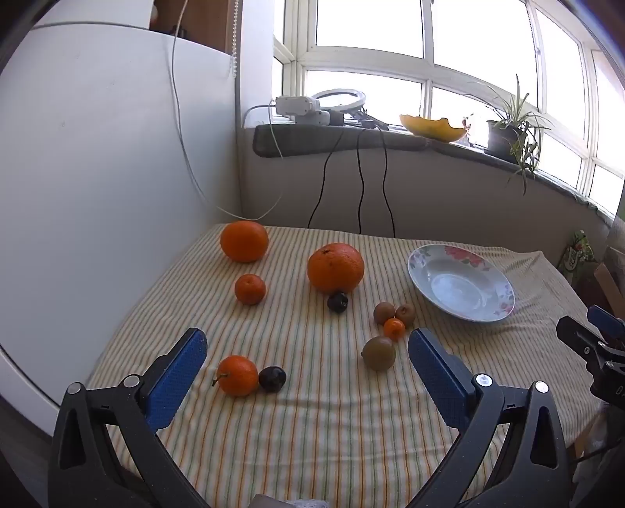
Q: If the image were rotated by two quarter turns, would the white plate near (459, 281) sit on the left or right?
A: Left
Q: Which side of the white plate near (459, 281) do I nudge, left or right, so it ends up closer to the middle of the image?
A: Right
